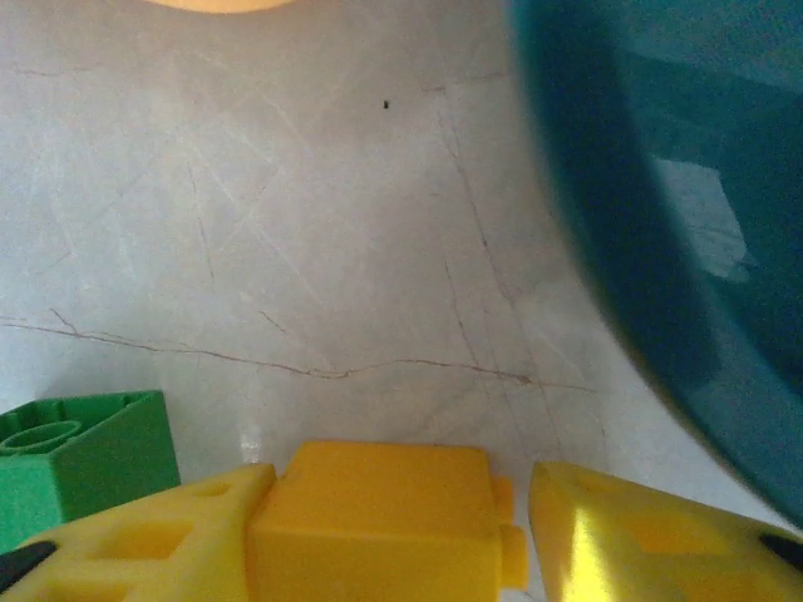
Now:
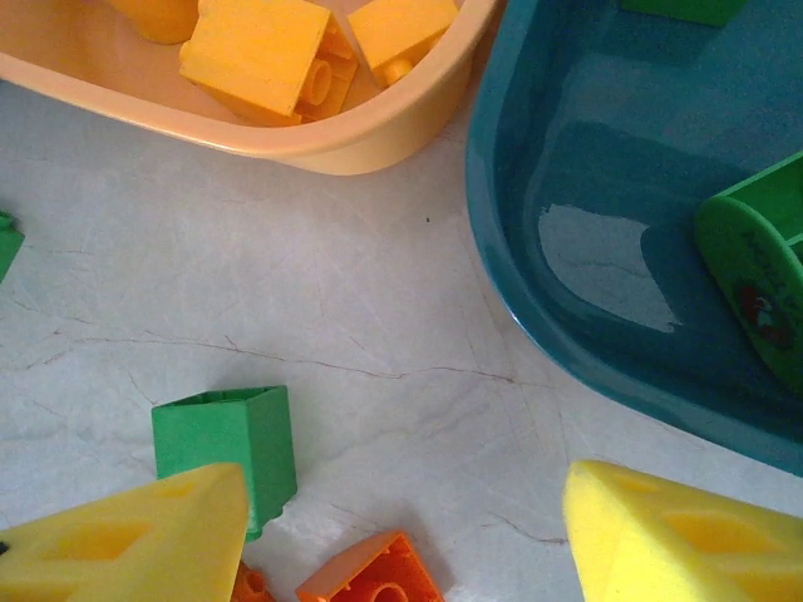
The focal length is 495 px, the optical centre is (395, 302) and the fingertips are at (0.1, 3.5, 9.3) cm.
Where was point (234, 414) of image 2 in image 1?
[38, 475]
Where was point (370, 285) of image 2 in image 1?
[290, 223]
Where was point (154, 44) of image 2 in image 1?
out of view
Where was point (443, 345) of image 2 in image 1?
[415, 323]
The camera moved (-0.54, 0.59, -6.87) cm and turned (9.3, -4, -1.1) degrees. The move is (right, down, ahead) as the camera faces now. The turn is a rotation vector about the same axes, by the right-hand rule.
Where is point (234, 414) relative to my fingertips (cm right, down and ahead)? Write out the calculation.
In image 1: (38, 475)
Lens distortion: small
Without the rotation = (38, 475) rotated by (-9.3, 4, 1.1) degrees = (61, 553)
Disparity in x = 61 - 234 = -173 px
Pixels from centre = 61 - 395 = -334 px
Depth = (focal length × move right - pixels from centre × move ahead) / disparity = (495 × (-0.54) - (-334) × (-6.87)) / (-173) = (-267.3 - 2294.58) / (-173) = -2561.88 / (-173) = 14.8 cm
Right of the camera = (x - centre x) × depth / focal length = (234 - 395) × 14.8 / 495 = -4.8 cm
Down from the camera = (y - centre y) × depth / focal length = (414 - 302) × 14.8 / 495 = 3.3 cm
From the fingertips = (right, down, depth) - fingertips = (-4.8, 3.3, 14.8) - (0.1, 3.5, 9.3) = (-4.9, -0.2, 5.5) cm
Is that point where the fingertips would close? no
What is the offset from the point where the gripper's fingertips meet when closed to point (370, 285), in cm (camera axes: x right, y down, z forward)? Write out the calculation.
In image 1: (290, 223)
Lens distortion: small
Without the rotation = (290, 223) rotated by (-9.3, 4, 1.1) degrees = (328, 303)
Disparity in x = 328 - 370 = -42 px
Pixels from centre = 328 - 395 = -67 px
Depth = (focal length × move right - pixels from centre × move ahead) / disparity = (495 × (-0.54) - (-67) × (-6.87)) / (-42) = (-267.3 - 460.29) / (-42) = -727.59 / (-42) = 17.3 cm
Right of the camera = (x - centre x) × depth / focal length = (370 - 395) × 17.3 / 495 = -0.9 cm
Down from the camera = (y - centre y) × depth / focal length = (285 - 302) × 17.3 / 495 = -0.6 cm
From the fingertips = (right, down, depth) - fingertips = (-0.9, -0.6, 17.3) - (0.1, 3.5, 9.3) = (-1.0, -4.1, 8.0) cm
Is that point where the fingertips would close? no
